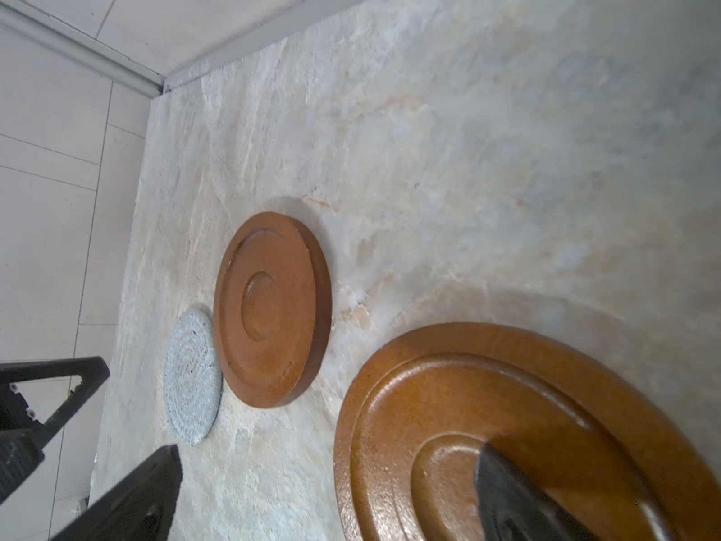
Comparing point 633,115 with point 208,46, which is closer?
point 633,115

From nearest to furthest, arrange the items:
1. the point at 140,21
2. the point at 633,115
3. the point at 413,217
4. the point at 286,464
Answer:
the point at 633,115
the point at 413,217
the point at 286,464
the point at 140,21

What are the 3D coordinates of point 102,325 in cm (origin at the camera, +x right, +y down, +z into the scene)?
(-46.0, 9.1, 48.0)

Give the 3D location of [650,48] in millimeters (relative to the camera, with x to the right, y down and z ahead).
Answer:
(74, -53, 95)

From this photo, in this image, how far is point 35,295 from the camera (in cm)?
40.6

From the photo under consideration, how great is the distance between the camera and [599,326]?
0.091m

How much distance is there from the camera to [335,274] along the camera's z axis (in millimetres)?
155

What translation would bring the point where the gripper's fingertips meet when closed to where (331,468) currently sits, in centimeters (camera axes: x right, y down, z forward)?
(0.0, 3.3, 5.1)

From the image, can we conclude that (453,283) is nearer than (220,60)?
Yes

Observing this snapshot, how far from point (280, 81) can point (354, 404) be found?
197 millimetres

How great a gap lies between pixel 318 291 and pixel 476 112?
0.093m

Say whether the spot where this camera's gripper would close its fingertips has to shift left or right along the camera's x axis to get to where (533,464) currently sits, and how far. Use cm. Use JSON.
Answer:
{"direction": "right", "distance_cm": 6.1}

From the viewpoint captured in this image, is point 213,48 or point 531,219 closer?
point 531,219

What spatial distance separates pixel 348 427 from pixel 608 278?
0.326 feet

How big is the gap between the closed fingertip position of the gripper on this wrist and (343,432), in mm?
39

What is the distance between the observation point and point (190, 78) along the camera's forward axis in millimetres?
367

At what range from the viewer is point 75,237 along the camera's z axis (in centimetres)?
42.9

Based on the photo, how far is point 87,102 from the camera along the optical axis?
41.2 centimetres

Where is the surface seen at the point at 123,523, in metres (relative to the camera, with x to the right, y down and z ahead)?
(-0.053, 0.053, 0.058)

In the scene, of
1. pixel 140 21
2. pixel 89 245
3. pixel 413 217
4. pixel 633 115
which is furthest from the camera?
pixel 89 245

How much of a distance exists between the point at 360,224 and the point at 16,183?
0.537 m

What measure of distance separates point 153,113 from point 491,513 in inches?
21.24

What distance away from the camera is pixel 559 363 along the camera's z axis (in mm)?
87

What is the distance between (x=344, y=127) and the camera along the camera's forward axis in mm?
163

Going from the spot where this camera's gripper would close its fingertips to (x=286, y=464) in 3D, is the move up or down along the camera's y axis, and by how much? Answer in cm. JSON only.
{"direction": "down", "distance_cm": 4.5}

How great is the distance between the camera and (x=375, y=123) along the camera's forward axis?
150mm
